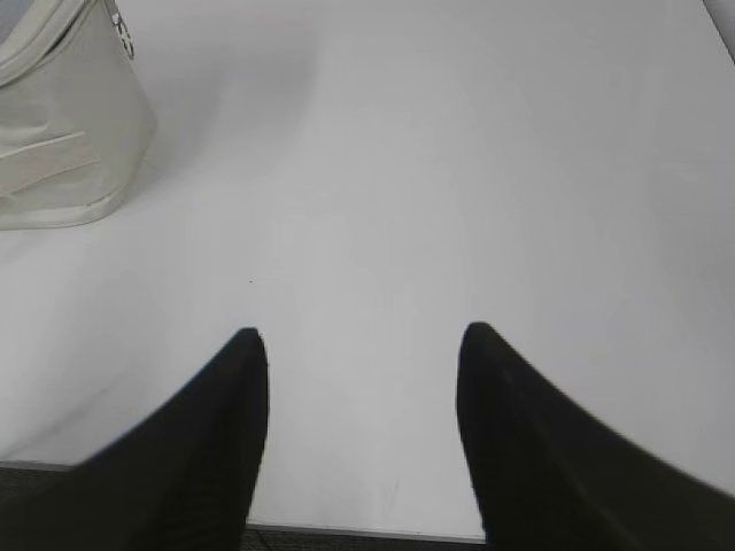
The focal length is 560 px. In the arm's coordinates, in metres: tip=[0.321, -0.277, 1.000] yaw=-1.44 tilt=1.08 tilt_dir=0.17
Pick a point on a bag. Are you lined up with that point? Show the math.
Bag: at (63, 126)
Spot straight below the gripper: (388, 547)
Gap right in the image ~ -0.185 m
Gap up in the image ~ 0.222 m
Image right, in the arm's axes = (cos(yaw), sin(yaw)) = (cos(-1.44), sin(-1.44)) = (0.130, -0.991)
Image up, in the arm's axes = (-sin(yaw), cos(yaw)) = (0.991, 0.130)
Move = gap right * image right + gap up * image up = -0.185 * (0.130, -0.991) + 0.222 * (0.991, 0.130) = (0.196, 0.212) m
Target = tip + move = (0.321, -0.277) + (0.196, 0.212) = (0.517, -0.065) m
Length of the move = sqrt(0.196**2 + 0.212**2) = 0.289 m
Lined up (within 0.02 m)? 0.289 >= 0.02, so no
